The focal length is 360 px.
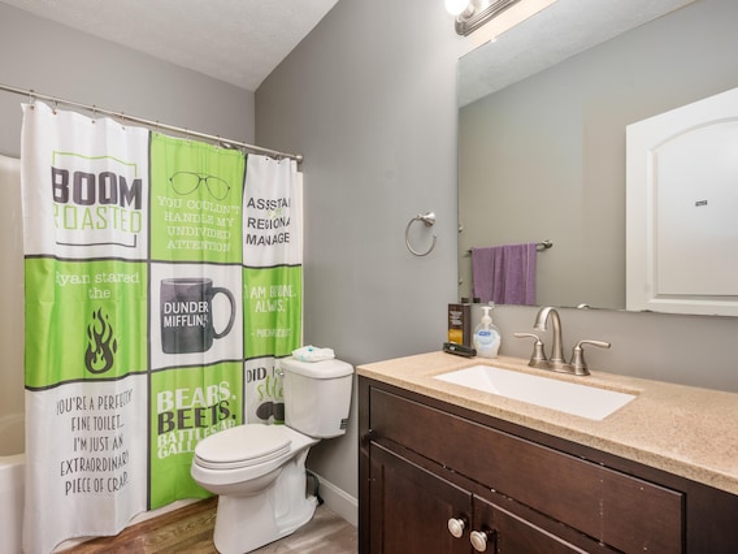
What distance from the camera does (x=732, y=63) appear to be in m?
0.91

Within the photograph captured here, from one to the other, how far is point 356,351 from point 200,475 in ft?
2.83

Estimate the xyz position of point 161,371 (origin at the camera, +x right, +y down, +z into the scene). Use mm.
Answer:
(-1029, 467, 1749)

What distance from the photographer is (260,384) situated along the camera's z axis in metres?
2.07

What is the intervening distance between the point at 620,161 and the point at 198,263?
1821 mm

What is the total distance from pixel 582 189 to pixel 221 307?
5.61ft

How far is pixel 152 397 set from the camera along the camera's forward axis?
171cm

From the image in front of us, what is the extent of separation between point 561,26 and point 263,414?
2.21 metres

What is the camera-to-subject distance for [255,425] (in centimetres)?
179

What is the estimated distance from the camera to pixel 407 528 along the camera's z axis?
99 centimetres

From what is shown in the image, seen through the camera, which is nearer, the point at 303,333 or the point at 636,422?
the point at 636,422

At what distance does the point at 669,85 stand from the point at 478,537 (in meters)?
1.22

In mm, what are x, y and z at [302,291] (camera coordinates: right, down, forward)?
(-422, 93, 2243)

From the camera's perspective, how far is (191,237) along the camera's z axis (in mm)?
1845

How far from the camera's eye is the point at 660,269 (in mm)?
1008

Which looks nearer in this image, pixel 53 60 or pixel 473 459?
pixel 473 459

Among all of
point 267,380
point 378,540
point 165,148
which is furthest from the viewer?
point 267,380

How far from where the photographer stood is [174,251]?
1792mm

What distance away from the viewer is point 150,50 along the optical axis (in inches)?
89.8

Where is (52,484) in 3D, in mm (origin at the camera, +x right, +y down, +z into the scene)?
(-1324, 866, 1456)

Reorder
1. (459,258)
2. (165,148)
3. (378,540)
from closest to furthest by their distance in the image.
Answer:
(378,540) → (459,258) → (165,148)

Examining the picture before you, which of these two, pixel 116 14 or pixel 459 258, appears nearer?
pixel 459 258

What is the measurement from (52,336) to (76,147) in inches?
32.5
